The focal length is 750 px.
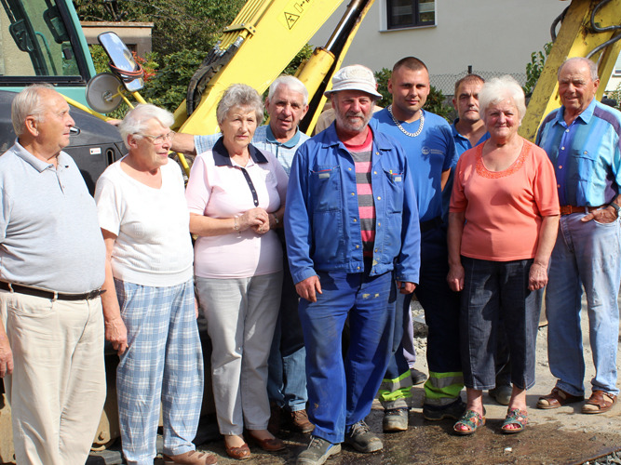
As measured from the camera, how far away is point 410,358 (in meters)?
5.02

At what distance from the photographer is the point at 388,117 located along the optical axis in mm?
4413

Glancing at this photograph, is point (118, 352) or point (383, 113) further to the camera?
point (383, 113)

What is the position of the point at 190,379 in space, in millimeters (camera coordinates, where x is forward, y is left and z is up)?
(3832, 615, -755)

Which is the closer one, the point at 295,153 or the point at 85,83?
the point at 295,153

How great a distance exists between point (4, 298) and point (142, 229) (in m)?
0.70

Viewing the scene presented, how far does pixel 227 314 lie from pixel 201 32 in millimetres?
19374

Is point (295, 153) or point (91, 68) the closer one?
point (295, 153)

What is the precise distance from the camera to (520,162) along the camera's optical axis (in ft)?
13.3

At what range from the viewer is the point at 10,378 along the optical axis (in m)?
3.24

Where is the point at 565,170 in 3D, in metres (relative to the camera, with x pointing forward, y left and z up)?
(4.39, -1.50, 0.36)

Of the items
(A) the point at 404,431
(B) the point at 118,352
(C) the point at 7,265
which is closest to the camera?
(C) the point at 7,265

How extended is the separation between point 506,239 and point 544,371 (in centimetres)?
155

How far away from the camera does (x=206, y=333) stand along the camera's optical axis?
13.7 ft

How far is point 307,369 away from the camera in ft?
13.0

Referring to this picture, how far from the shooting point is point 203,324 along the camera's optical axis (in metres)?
4.23

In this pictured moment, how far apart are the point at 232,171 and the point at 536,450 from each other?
2.18 m

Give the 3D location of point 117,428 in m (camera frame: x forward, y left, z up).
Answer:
(4.06, 1.04, -1.06)

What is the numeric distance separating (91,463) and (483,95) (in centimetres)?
284

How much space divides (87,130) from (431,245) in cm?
203

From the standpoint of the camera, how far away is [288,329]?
433 centimetres

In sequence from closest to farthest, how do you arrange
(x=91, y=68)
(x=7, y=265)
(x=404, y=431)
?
(x=7, y=265) → (x=404, y=431) → (x=91, y=68)

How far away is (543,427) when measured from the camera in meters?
4.25
